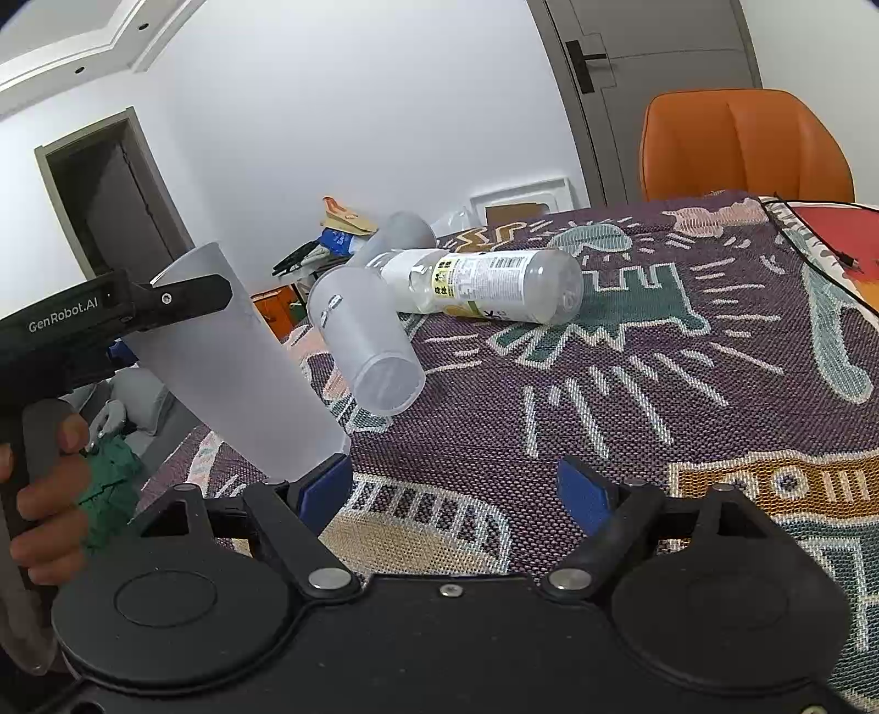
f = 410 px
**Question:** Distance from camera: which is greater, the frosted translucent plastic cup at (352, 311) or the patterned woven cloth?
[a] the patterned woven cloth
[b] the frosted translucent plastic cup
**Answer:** b

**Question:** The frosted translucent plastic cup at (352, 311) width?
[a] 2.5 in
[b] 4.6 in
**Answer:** a

